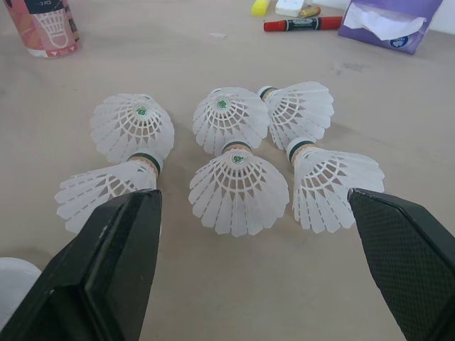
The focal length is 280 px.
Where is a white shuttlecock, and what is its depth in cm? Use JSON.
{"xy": [232, 113], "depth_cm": 23.5}
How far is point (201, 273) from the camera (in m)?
0.164
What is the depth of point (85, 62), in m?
0.348
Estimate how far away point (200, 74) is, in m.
0.333
